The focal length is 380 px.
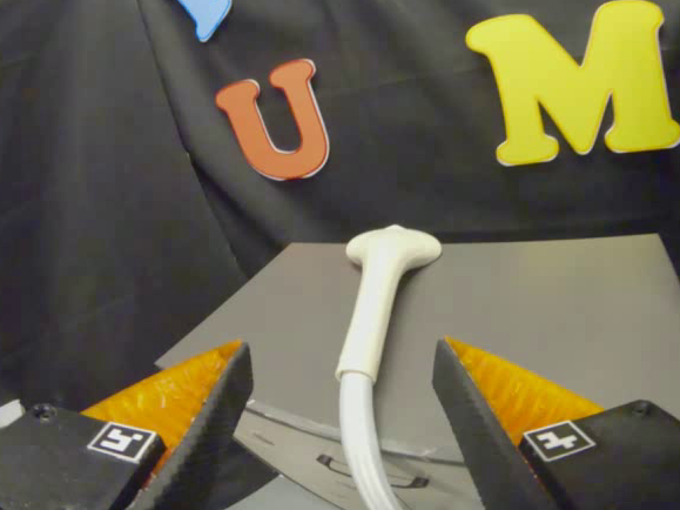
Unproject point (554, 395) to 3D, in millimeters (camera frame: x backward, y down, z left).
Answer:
(-101, 56, -68)

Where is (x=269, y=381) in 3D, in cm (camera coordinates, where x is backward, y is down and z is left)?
(-33.2, 13.7, 6.5)

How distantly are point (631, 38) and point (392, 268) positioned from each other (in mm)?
579

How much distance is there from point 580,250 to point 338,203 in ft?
1.930

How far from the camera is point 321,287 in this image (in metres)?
0.477

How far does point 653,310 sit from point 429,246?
28.5 cm

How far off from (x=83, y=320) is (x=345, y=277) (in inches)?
30.16

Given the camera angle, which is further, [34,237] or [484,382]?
[34,237]

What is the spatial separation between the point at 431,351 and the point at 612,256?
0.809 feet

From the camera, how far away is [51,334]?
2.420ft

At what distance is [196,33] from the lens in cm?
73.5

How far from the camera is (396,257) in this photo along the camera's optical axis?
0.422 m

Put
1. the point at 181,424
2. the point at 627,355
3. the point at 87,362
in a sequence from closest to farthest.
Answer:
1. the point at 181,424
2. the point at 627,355
3. the point at 87,362

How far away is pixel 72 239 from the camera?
0.766 meters

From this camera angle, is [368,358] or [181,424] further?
[368,358]

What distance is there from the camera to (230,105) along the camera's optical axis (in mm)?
830

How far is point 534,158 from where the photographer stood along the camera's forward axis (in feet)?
1.996

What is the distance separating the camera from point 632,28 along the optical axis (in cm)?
35.7

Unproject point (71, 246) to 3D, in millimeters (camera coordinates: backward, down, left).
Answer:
(-766, 7, 667)

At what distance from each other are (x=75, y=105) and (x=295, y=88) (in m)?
0.570

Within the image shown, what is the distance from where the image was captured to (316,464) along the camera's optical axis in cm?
24.1

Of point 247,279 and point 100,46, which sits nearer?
point 100,46

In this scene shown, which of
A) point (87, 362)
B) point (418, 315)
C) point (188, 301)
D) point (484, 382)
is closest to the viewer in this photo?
point (484, 382)
